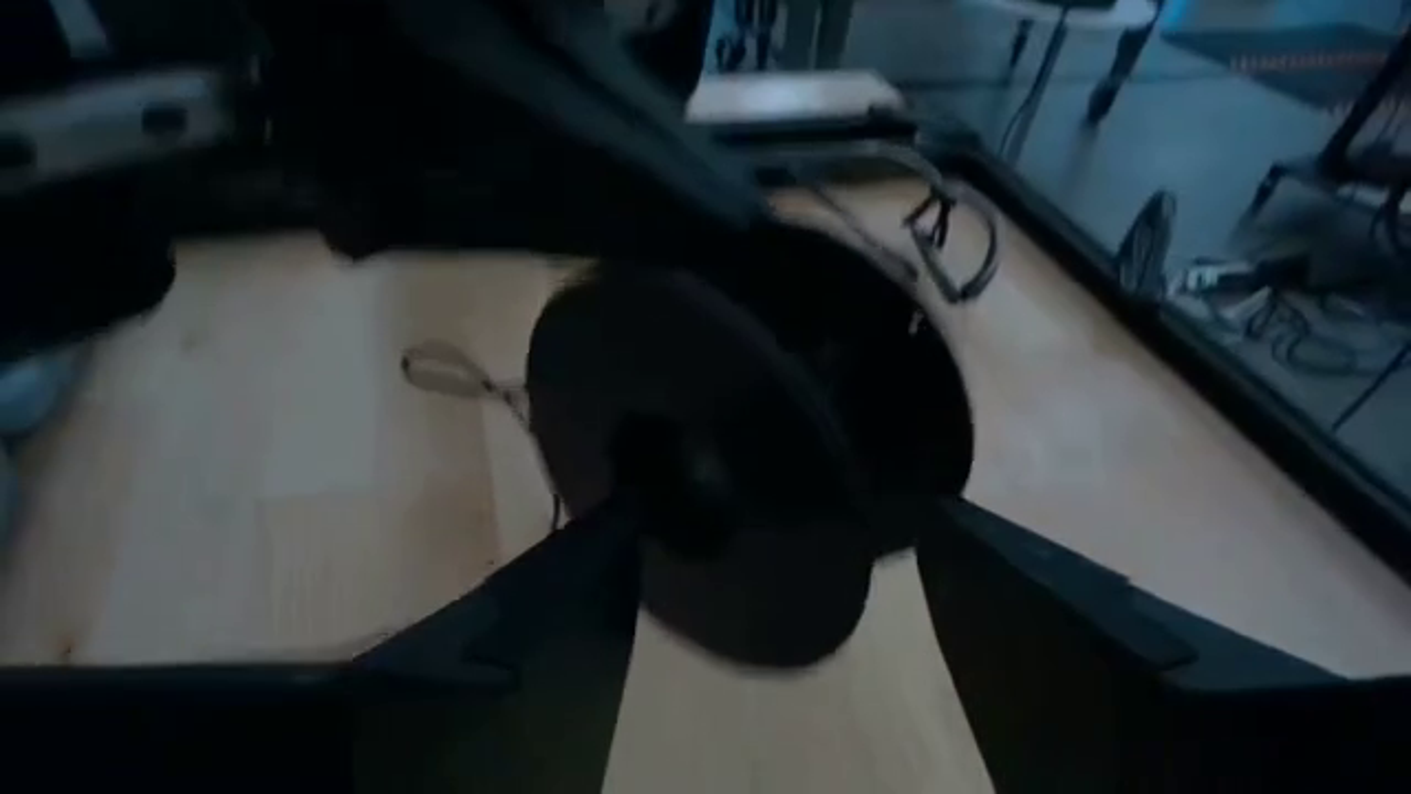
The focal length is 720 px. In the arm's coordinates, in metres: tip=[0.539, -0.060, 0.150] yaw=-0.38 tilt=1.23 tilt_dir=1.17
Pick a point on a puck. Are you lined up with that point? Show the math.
Puck: at (706, 475)
Spot straight below the gripper: (769, 566)
Gap right in the picture: about -0.011 m
Gap up in the picture: about 0.013 m
Picture right, in the arm's axes = (cos(yaw), sin(yaw)) = (cos(-0.38), sin(-0.38)) = (0.929, -0.371)
Picture up, in the arm's axes = (-sin(yaw), cos(yaw)) = (0.371, 0.929)
Move = gap right * picture right + gap up * picture up = -0.011 * (0.929, -0.371) + 0.013 * (0.371, 0.929) = (-0.005, 0.016) m
Target = tip + move = (0.539, -0.060) + (-0.005, 0.016) = (0.534, -0.044) m
Distance to move = sqrt((-0.005)^2 + 0.016^2) = 0.017 m
Lined up (within 0.02 m)? 0.017 < 0.02, so yes
